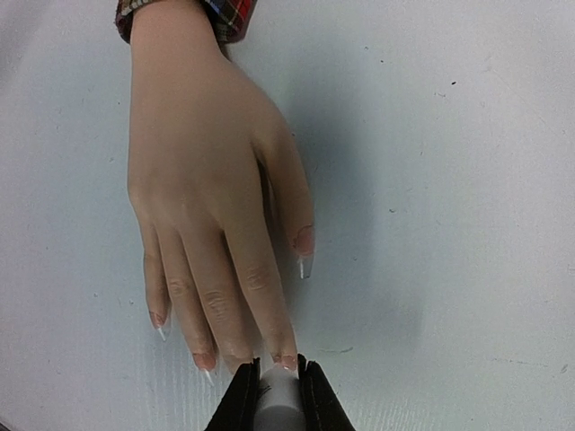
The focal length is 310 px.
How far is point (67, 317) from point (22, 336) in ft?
0.197

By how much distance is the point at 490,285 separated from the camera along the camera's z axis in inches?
5.36

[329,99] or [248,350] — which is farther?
[329,99]

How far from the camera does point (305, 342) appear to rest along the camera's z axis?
14.4 centimetres

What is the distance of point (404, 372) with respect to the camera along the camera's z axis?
136mm

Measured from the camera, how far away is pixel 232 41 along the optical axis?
0.173 meters

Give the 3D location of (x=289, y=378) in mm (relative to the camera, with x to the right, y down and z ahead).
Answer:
(3, 48, 84)

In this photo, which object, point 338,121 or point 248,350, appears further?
point 338,121

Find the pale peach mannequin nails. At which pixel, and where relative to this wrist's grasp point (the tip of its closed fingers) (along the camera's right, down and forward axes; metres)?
(205, 361), offset (-0.040, 0.021, 0.045)

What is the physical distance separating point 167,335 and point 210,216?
0.075 metres

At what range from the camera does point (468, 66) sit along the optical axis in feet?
0.509

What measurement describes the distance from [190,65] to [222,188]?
0.216ft

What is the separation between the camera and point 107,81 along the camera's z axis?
0.183 m

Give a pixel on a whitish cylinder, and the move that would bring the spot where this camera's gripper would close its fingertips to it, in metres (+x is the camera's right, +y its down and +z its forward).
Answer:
[278, 402], offset (-0.003, -0.003, -0.023)

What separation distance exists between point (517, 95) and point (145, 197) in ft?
0.747

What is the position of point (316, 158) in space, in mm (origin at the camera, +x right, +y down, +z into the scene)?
(18, -30, 157)

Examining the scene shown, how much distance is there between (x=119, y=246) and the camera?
16.3 centimetres

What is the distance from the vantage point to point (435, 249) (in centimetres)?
14.3

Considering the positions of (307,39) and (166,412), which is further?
(307,39)
